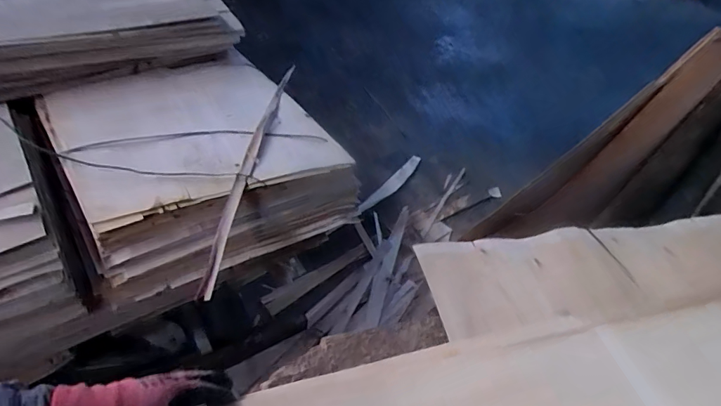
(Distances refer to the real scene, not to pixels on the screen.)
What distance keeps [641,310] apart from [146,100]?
115.9cm

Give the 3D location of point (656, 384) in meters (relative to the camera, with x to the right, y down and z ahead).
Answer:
(0.365, 0.224, 0.532)

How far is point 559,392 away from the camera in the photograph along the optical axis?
50.0 centimetres

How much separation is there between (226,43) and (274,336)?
2.947 feet

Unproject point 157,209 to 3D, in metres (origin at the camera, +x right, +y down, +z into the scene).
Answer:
(-0.416, 0.014, 0.886)

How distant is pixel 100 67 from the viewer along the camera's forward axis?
1178mm

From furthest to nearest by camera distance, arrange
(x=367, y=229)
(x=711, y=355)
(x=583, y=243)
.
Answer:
(x=367, y=229) → (x=583, y=243) → (x=711, y=355)

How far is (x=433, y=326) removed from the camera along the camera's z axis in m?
0.65

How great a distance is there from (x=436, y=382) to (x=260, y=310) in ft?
3.42

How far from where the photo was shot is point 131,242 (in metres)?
0.88

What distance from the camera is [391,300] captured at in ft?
5.25

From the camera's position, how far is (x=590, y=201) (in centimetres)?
126.5

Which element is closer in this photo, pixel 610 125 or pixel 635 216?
pixel 610 125

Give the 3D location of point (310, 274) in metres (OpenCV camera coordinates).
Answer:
(-0.185, 0.270, 1.615)

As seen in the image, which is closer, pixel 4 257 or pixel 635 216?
pixel 4 257

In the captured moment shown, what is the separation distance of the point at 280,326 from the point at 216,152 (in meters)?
0.55

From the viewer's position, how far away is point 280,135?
1.17m

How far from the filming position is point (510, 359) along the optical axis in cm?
53.1

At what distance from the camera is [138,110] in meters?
1.11

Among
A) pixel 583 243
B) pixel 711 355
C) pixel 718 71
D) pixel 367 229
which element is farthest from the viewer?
pixel 367 229

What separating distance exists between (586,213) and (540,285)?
64.3 centimetres

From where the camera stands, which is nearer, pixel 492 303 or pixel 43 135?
pixel 492 303

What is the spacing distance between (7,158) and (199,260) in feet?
1.43
